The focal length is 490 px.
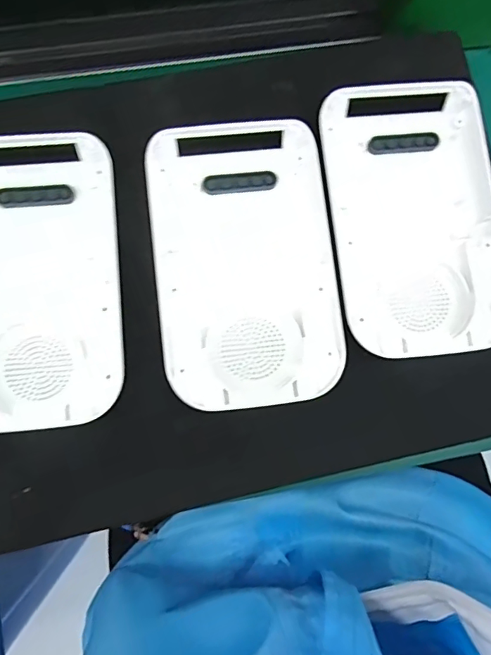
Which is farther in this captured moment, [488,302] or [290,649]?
[488,302]

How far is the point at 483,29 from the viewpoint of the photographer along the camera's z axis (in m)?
0.340

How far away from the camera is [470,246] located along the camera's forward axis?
282mm

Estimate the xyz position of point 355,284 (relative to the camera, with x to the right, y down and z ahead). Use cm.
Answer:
(6.2, -2.4, 27.2)

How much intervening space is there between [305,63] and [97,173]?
15.1 cm

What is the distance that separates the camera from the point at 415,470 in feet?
1.253

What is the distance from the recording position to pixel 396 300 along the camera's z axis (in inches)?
11.14

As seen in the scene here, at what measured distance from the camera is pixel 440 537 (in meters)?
0.332

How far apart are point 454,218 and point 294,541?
0.794ft

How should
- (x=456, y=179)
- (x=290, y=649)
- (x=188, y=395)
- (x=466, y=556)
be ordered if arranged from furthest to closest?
(x=466, y=556) > (x=456, y=179) > (x=188, y=395) > (x=290, y=649)

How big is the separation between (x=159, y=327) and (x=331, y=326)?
9.4 centimetres

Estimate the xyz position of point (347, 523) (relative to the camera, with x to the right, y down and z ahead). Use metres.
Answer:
(0.072, 0.137, 0.340)

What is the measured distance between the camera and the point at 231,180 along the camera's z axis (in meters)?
0.283

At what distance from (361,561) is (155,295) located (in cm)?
22.3

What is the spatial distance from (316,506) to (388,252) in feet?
0.603

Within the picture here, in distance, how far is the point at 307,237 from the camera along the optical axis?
0.901ft

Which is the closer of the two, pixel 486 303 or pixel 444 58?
pixel 486 303

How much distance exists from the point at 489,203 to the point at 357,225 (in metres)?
0.078

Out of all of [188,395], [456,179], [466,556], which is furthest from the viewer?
[466,556]

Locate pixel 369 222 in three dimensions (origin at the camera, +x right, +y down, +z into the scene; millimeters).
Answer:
(73, -61, 286)

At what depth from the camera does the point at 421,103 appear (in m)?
0.296

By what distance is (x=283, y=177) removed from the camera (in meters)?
0.285

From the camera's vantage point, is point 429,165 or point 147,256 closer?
point 147,256
